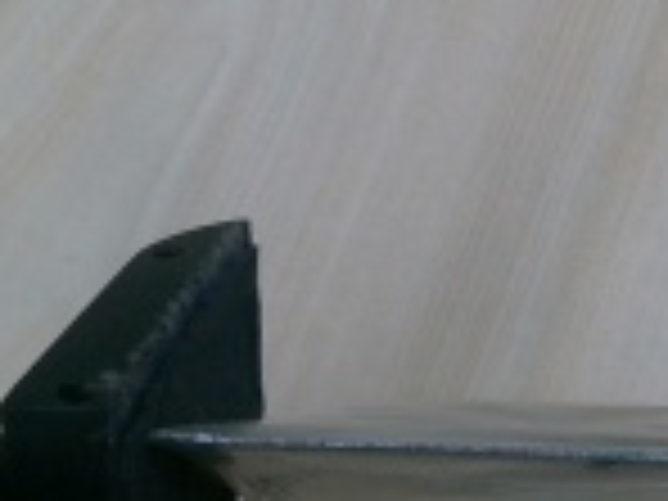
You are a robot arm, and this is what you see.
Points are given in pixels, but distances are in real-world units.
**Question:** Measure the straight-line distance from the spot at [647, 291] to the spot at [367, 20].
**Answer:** 0.095 m

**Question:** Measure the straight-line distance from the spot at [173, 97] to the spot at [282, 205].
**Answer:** 0.039 m

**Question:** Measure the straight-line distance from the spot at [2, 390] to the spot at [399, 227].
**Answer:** 0.092 m

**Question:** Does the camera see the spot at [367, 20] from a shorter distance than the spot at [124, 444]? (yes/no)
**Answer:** No

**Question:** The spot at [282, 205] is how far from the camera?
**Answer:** 0.229 m

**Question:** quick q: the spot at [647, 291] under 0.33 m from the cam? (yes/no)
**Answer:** Yes

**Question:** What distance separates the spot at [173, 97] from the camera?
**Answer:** 0.240 m

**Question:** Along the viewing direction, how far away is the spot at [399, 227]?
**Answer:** 0.225 m

